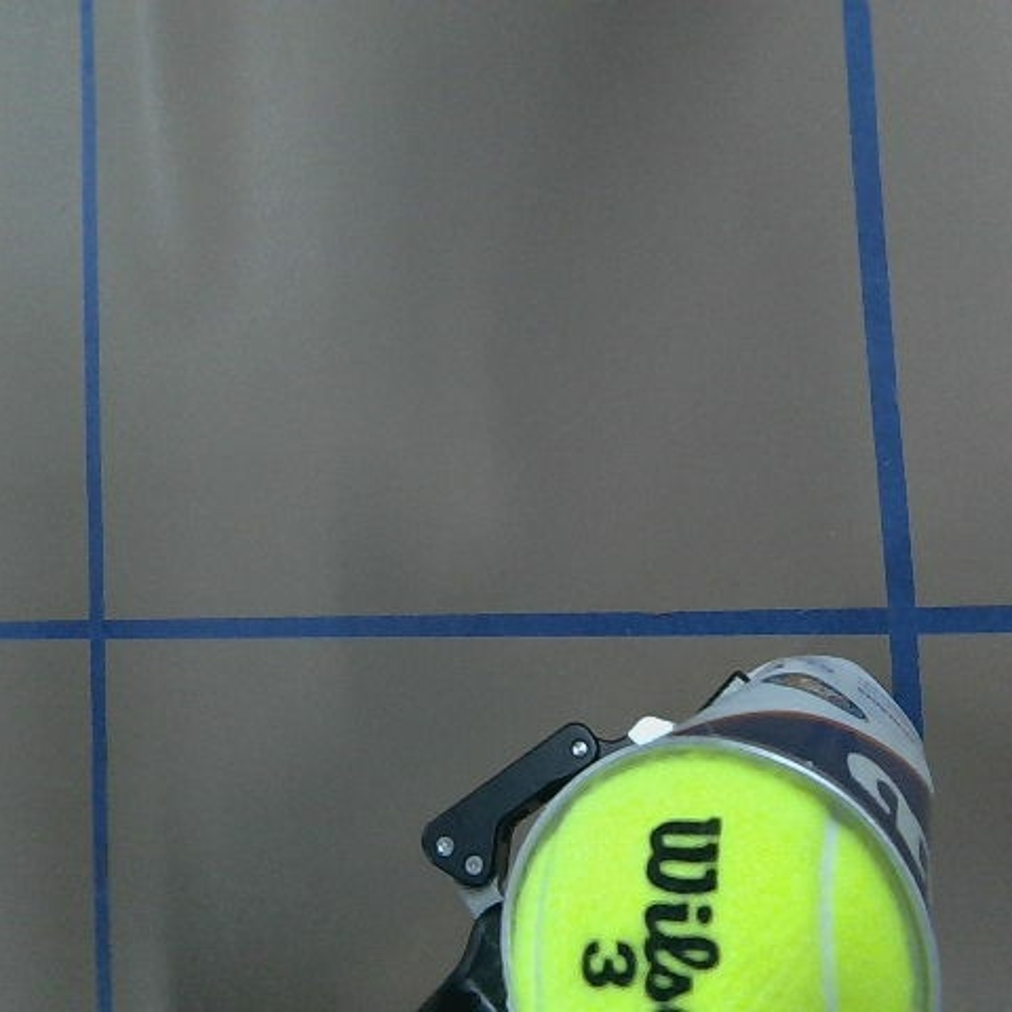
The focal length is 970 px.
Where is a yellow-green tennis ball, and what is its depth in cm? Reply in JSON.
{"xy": [694, 876], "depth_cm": 12.1}
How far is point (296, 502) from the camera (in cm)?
46.7
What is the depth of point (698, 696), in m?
0.39
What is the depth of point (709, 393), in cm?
39.7
